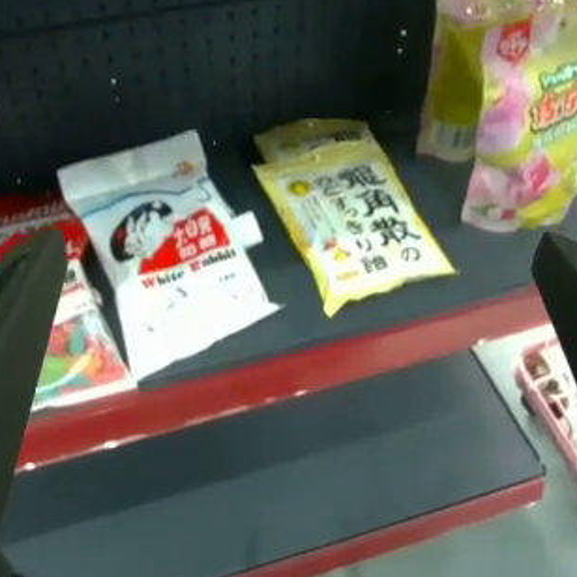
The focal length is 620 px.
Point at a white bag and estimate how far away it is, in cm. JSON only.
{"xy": [169, 236], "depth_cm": 54.9}
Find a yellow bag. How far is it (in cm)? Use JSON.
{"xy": [368, 248], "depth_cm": 56.6}
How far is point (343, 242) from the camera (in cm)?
56.7
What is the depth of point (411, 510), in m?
0.834
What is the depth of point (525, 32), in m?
0.517
